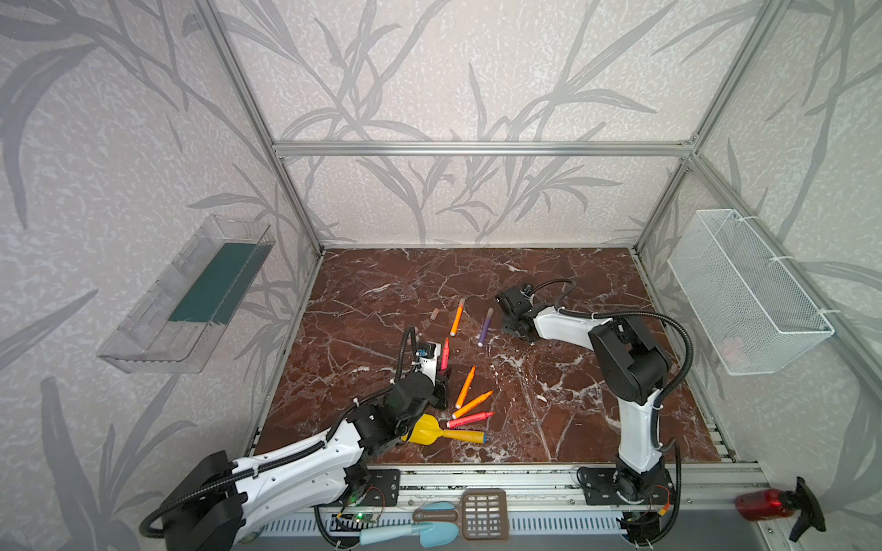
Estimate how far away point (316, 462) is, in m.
0.508
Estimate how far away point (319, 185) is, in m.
1.075
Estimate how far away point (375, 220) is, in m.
1.197
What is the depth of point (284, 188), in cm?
103.7
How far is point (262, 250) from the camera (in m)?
0.744
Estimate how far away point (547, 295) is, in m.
1.108
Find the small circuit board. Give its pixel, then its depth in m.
(363, 516), 0.718 m
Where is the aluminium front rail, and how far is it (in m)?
(734, 502), 0.739 m
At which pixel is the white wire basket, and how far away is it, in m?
(746, 326), 0.785 m
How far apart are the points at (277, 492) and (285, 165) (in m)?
0.863
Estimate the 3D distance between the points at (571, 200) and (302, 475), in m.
1.035
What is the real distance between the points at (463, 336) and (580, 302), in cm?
39.3
